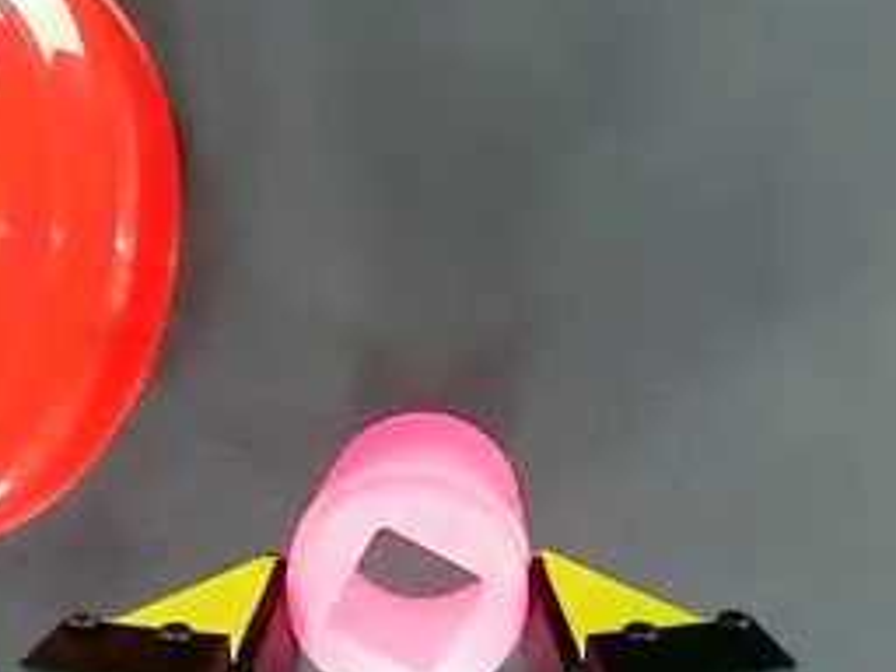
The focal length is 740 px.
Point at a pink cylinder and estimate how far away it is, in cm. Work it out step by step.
Location: (418, 477)
Endpoints: (288, 560), (526, 560)
Size in pixels = 526 - 288 = 238 px
Physical size ~ 3.6 cm
Depth = focal length * physical size / size in pixels = 740 * 3.6 / 238 = 11.2 cm
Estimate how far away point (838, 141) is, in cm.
18.0
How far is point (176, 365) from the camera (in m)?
0.168
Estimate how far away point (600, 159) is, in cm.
17.6
